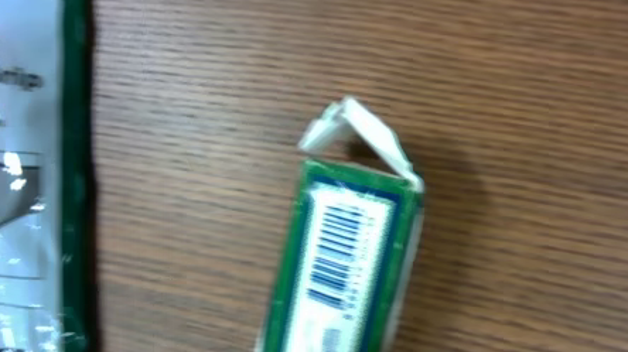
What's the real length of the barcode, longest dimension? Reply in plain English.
I'd guess 2.5 centimeters.

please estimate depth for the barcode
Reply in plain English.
Looks like 11.1 centimeters.

